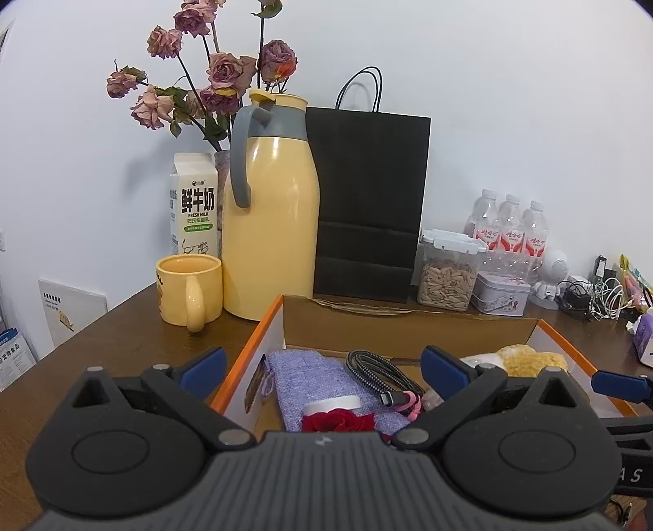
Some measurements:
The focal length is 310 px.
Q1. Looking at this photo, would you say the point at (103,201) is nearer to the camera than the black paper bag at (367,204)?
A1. nope

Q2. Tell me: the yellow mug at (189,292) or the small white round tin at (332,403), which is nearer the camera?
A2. the small white round tin

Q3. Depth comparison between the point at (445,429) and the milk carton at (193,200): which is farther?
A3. the milk carton at (193,200)

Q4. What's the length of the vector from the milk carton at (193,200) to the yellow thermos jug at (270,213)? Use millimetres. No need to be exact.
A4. 174 mm

